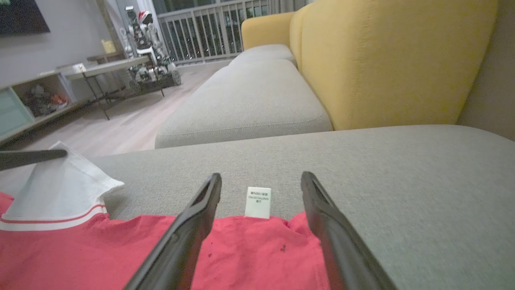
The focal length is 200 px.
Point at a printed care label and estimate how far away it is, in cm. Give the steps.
Position in the image: (258, 193)
Edges: (257, 217), (259, 187)
Apparent size = √((259 - 257)² + (217 - 187)²) = 30 px
Actual size ≈ 3.0 cm
Depth = focal length × actual size / apparent size = 200 × 3.0 / 30 = 20.0 cm
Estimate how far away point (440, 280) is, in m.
0.16
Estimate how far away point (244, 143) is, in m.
0.41
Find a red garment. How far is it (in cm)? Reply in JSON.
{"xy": [260, 253], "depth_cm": 18.3}
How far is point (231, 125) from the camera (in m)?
0.58
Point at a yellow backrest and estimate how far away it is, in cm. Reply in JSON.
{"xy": [392, 53], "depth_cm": 42.6}
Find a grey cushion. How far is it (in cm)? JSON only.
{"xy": [254, 102], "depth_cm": 64.9}
